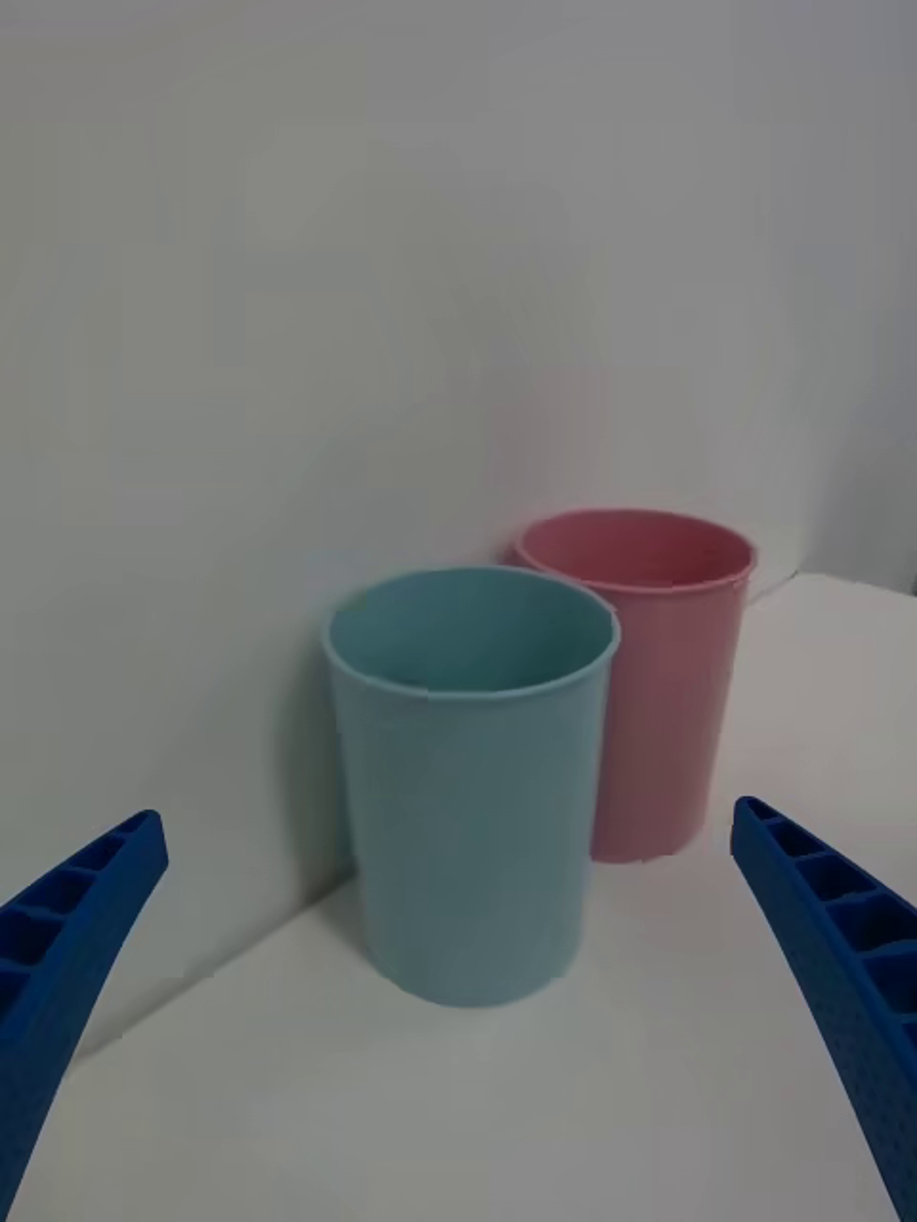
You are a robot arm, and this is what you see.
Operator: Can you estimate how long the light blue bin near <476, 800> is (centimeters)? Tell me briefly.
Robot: Around 26.6 cm long.
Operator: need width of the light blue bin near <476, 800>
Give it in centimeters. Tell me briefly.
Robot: Around 14.3 cm, I'd say.
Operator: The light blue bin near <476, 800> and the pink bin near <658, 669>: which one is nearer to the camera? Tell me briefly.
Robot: The light blue bin is closest.
